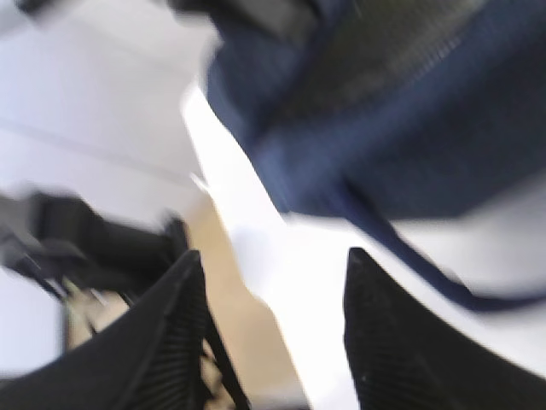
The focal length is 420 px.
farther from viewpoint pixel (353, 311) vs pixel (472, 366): pixel (353, 311)
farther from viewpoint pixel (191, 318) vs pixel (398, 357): pixel (191, 318)
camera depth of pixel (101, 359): 6.8 cm
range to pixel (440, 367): 6.6 cm
